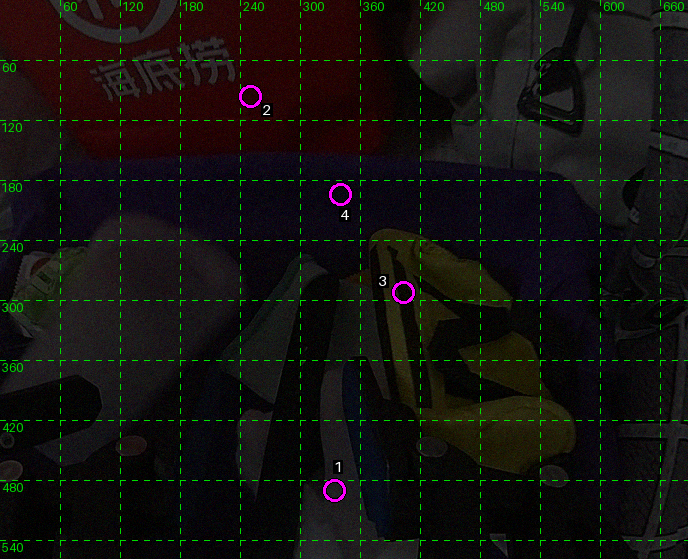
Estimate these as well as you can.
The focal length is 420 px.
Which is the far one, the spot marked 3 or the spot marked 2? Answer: the spot marked 2
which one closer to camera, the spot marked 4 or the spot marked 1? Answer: the spot marked 1
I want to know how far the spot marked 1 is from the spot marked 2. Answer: approx. 18.7 cm
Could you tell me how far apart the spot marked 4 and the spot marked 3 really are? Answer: approx. 8.4 cm
